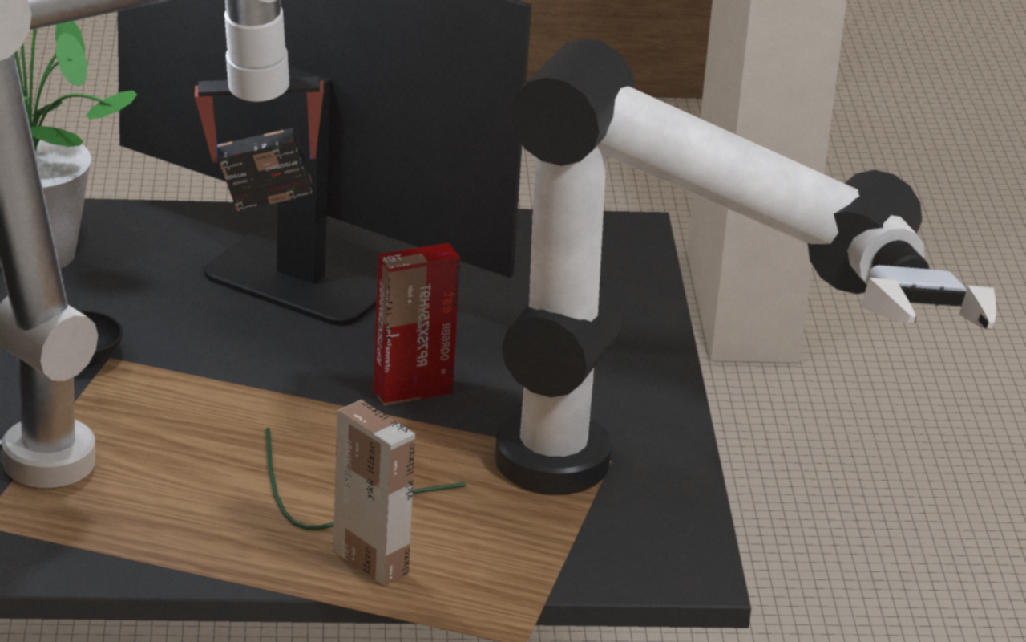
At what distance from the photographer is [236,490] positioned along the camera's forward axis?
3116mm

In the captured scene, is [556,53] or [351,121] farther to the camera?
[351,121]

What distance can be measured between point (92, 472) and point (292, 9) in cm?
61.3

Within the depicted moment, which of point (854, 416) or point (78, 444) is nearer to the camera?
point (78, 444)

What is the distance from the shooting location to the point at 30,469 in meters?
3.083

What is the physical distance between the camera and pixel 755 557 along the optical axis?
4.246 m

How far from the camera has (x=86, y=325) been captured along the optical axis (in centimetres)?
303.1

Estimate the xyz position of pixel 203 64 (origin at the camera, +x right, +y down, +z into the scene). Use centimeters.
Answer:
(-37.8, -31.2, 345.9)

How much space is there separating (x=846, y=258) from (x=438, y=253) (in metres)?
0.473

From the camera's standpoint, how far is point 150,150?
356.5 centimetres

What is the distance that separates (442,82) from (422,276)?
0.240 metres

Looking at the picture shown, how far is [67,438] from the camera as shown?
3100mm

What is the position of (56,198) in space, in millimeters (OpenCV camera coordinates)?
(-551, -148, 3425)

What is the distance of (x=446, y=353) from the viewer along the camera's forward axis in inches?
129.02

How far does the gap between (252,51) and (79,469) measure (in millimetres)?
493

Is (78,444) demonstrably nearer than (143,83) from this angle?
Yes

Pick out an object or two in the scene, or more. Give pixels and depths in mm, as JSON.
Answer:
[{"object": "box", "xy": [416, 323], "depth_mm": 3239}]

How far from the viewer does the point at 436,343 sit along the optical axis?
3.264 metres
